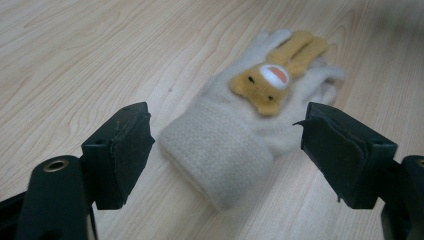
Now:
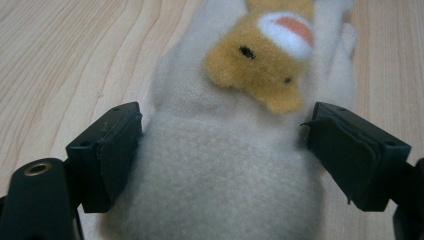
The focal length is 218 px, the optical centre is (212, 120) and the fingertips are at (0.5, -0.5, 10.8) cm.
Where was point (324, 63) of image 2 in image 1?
[303, 96]
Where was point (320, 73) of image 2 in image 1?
[298, 101]
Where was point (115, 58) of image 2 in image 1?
[183, 70]
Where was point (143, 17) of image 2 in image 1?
[205, 48]
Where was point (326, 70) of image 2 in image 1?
[304, 100]
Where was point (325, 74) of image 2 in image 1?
[302, 102]
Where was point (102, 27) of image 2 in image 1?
[179, 48]
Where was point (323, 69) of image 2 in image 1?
[301, 99]
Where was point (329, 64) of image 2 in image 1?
[307, 99]
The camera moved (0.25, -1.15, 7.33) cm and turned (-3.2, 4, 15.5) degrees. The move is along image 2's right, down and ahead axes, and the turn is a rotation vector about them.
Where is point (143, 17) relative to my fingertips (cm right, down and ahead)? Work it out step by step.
In image 1: (205, 48)
Lens distortion: small
With the camera's turn undone = (205, 48) rotated by (3.2, -4, -15.5) degrees = (168, 40)
Disparity in x = 168 - 143 = 25 px
Pixels from centre = 168 - 212 = -44 px
Depth = (focal length * move right - pixels from centre * move ahead) / disparity = (218 * 0.25 - (-44) * 7.33) / 25 = (54.5 - (-322.52)) / 25 = 377.02 / 25 = 15.1 cm
Right of the camera = (x - centre x) * depth / focal length = (143 - 212) * 15.1 / 218 = -4.8 cm
Down from the camera = (y - centre y) * depth / focal length = (17 - 120) * 15.1 / 218 = -7.1 cm
Offset = (right, down, depth) - fingertips = (-4.8, -7.1, 15.1) - (0.5, -0.5, 10.8) = (-5.3, -6.6, 4.3) cm
Is that point where the fingertips would close? no
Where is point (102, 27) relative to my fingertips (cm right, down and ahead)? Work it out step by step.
In image 1: (179, 48)
Lens distortion: small
With the camera's turn undone = (179, 48) rotated by (3.2, -4, -15.5) degrees = (142, 47)
Disparity in x = 142 - 102 = 40 px
Pixels from centre = 142 - 212 = -70 px
Depth = (focal length * move right - pixels from centre * move ahead) / disparity = (218 * 0.25 - (-70) * 7.33) / 40 = (54.5 - (-513.1)) / 40 = 567.6 / 40 = 14.2 cm
Right of the camera = (x - centre x) * depth / focal length = (102 - 212) * 14.2 / 218 = -7.2 cm
Down from the camera = (y - centre y) * depth / focal length = (27 - 120) * 14.2 / 218 = -6.1 cm
Offset = (right, down, depth) - fingertips = (-7.2, -6.1, 14.2) - (0.5, -0.5, 10.8) = (-7.7, -5.6, 3.4) cm
Is that point where the fingertips would close? no
